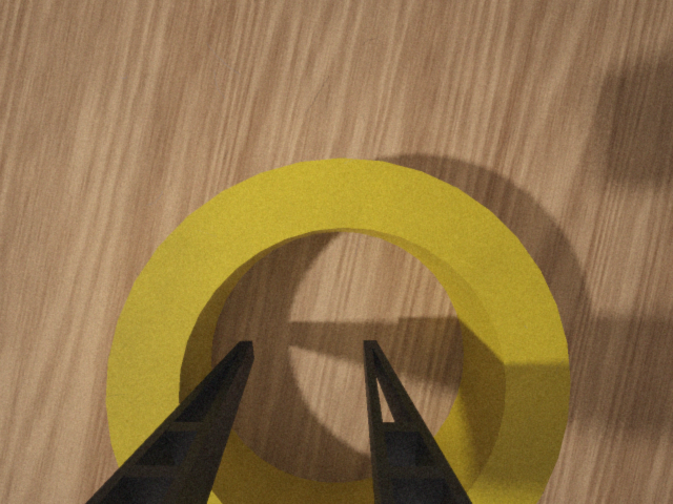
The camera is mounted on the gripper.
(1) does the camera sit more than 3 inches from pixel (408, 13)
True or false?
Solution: true
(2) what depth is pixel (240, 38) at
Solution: approx. 4.0 inches
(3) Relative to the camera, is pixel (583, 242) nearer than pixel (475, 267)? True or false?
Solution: false
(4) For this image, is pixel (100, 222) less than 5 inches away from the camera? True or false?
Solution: true
